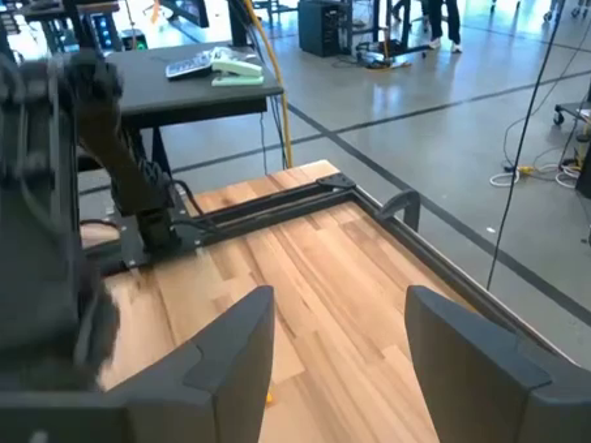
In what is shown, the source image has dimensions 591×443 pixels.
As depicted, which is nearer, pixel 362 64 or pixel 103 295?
pixel 103 295

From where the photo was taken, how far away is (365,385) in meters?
0.495

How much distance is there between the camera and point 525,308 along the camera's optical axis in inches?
65.84

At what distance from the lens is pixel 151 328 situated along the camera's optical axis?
58.9 cm

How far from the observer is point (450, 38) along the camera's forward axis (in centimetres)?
489.2

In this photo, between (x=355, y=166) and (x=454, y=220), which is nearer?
(x=454, y=220)

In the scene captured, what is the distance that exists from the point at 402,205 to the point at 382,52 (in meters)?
4.523

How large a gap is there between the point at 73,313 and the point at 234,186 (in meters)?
0.674

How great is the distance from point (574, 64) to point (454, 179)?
2.545 metres

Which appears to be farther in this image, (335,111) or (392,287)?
(335,111)

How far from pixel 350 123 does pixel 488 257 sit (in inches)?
70.07

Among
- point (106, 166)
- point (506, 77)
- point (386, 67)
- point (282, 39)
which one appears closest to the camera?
point (106, 166)

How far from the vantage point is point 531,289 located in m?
1.750

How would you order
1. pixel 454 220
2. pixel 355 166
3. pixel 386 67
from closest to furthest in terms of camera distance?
1. pixel 454 220
2. pixel 355 166
3. pixel 386 67

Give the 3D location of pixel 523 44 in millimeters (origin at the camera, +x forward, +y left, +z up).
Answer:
(4883, -2684, 2075)

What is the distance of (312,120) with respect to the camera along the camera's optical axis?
345.2cm

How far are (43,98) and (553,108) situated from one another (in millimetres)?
3863

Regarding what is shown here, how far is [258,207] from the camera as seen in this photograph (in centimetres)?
80.1

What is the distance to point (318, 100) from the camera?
12.545ft

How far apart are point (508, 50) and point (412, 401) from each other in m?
5.324

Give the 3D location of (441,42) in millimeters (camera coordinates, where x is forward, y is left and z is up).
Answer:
(5044, -1762, 2158)

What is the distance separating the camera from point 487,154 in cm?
278.9

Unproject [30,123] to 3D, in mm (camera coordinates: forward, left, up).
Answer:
(295, 183, 68)
